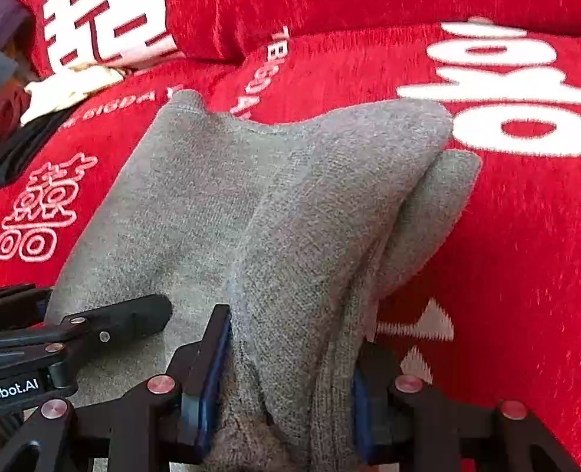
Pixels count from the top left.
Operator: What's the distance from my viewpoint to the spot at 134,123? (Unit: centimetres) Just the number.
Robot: 45.3
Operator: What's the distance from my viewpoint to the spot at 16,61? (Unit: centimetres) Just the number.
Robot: 54.3
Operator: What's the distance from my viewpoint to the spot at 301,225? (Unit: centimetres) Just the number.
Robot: 10.5
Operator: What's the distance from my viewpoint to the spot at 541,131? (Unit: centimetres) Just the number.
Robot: 20.6
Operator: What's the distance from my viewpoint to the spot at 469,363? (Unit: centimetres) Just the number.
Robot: 14.9
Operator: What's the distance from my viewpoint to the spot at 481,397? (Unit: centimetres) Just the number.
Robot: 13.9
